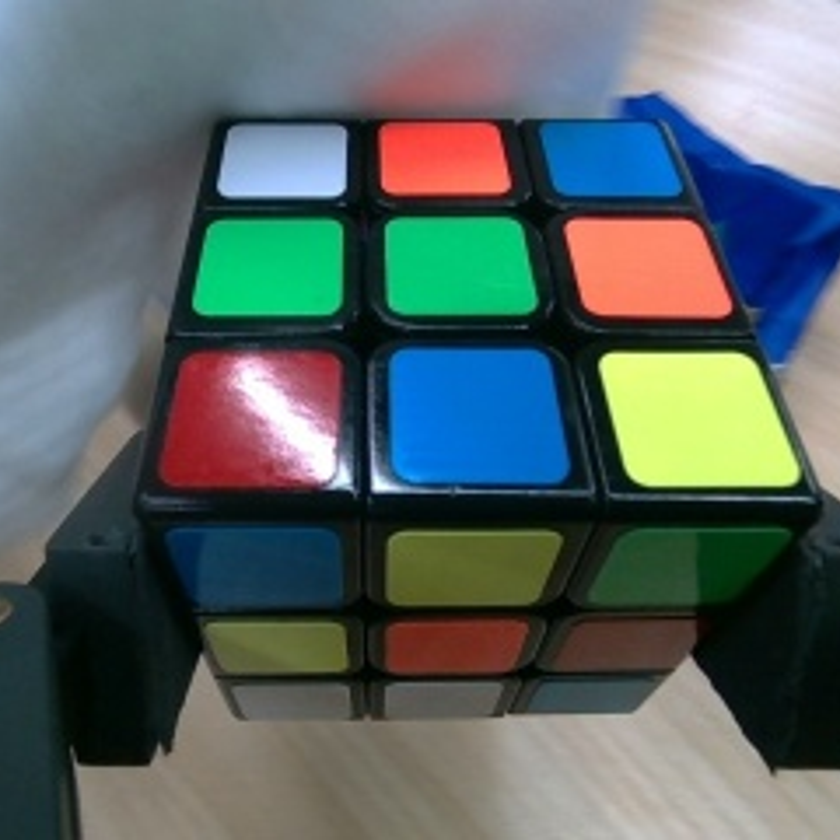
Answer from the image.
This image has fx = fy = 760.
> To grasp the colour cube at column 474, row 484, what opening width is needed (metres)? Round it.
0.06 m
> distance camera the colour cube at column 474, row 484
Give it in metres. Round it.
0.07 m
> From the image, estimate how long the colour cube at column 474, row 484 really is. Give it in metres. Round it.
0.09 m
